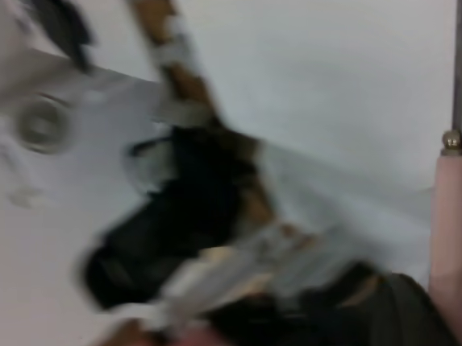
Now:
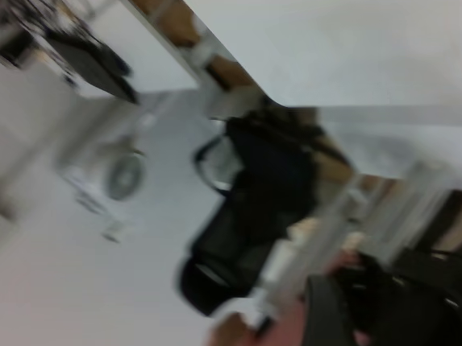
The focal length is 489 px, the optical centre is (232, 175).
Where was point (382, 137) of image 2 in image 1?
[311, 192]
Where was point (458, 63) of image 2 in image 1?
[397, 143]
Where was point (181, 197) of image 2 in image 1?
[104, 184]
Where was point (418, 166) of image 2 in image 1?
[336, 228]
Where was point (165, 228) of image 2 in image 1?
[76, 209]
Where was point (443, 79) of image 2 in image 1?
[381, 153]
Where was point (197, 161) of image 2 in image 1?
[131, 155]
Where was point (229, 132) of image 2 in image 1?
[173, 137]
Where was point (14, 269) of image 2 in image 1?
out of view
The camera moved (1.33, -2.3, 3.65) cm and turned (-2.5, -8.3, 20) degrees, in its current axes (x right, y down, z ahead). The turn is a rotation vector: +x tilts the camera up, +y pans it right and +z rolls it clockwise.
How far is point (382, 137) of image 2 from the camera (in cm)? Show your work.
Same point in image 1: (311, 192)
Lens distortion: small
Corrected for the turn = (311, 192) rotated by (2.5, 8.3, -20) degrees = (382, 130)
Parallax in y = 130 - 137 = -7 px, too small to triangulate
Estimated depth ≈ 129.2 cm
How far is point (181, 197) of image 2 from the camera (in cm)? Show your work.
Same point in image 1: (104, 184)
Lens distortion: small
Corrected for the turn = (104, 184) rotated by (2.5, 8.3, -20) degrees = (183, 193)
Parallax in y = 193 - 197 = -4 px, too small to triangulate
Estimated depth ≈ 324.9 cm
